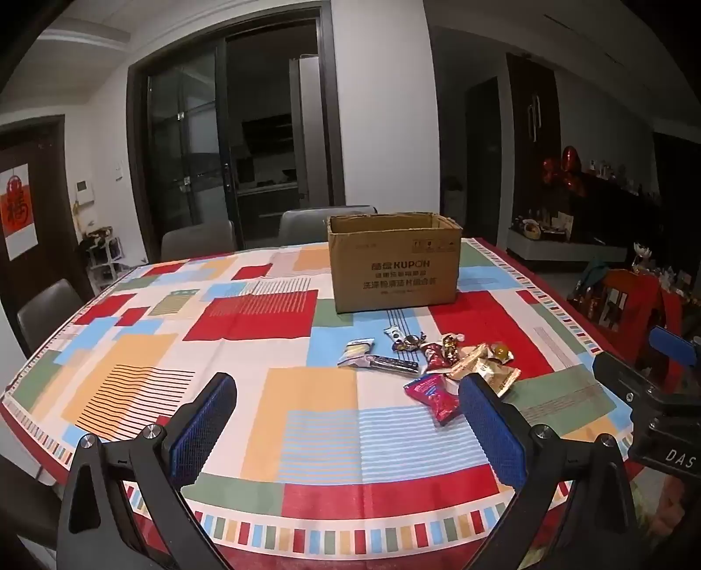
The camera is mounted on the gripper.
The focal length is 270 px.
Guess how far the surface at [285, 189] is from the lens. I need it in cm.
Approximately 328 centimeters
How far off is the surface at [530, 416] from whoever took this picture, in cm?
Approximately 25 centimeters
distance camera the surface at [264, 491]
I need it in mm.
Approximately 207 millimeters
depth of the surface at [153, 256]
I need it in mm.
Approximately 1693 millimeters
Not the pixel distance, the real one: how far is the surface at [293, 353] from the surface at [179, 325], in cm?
Approximately 28 centimeters
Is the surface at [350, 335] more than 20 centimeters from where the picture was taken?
Yes
